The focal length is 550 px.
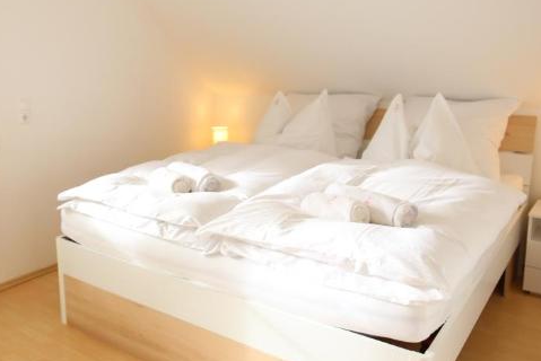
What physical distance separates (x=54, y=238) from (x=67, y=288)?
92 centimetres

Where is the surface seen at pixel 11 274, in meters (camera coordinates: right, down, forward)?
(-1.60, 0.58, 3.28)

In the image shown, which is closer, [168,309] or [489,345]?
[168,309]

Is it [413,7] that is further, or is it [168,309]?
[413,7]

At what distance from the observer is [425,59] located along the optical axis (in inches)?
138

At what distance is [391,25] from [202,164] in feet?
4.58

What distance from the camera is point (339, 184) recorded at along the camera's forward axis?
8.13 ft

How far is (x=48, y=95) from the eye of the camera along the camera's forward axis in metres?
3.30

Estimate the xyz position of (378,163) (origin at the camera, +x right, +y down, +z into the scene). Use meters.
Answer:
(0.59, -0.11, 3.15)

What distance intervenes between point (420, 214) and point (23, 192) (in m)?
2.33

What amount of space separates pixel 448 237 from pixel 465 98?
1817mm

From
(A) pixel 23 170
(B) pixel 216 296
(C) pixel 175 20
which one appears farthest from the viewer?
(C) pixel 175 20

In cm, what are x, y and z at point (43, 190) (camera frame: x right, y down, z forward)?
(-146, 6, 338)

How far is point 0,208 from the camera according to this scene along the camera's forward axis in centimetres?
313

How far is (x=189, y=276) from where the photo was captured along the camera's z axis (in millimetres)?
2266

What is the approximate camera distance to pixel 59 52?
3327 mm

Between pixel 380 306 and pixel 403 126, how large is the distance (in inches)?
67.3

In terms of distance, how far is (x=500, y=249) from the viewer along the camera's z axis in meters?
2.79

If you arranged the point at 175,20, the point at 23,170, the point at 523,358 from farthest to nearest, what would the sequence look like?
the point at 175,20, the point at 23,170, the point at 523,358

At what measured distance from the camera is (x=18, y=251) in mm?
3294

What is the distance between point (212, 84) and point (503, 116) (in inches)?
90.1

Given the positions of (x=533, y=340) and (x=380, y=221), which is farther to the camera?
(x=533, y=340)

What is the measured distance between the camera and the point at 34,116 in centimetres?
324
